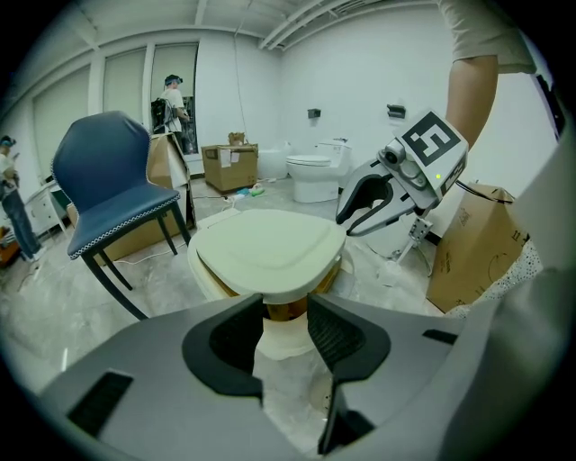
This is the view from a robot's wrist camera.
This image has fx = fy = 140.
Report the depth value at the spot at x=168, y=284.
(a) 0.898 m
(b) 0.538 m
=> b
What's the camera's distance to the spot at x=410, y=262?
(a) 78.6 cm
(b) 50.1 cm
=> a
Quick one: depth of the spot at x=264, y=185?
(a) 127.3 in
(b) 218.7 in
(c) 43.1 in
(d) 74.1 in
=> d
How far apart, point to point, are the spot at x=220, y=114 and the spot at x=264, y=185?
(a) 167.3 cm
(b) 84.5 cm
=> a
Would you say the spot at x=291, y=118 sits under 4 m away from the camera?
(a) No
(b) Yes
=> b
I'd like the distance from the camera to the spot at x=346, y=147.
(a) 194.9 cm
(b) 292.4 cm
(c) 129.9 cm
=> c
